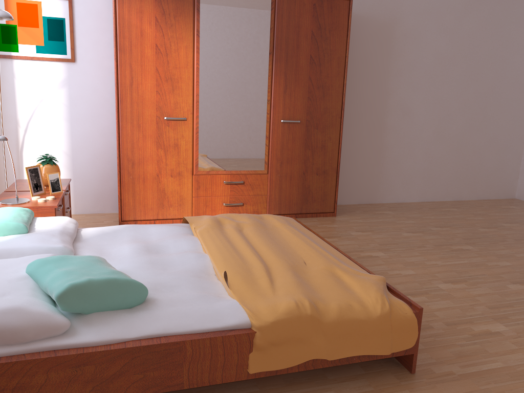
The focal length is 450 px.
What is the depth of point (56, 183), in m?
2.978
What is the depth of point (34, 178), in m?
2.892
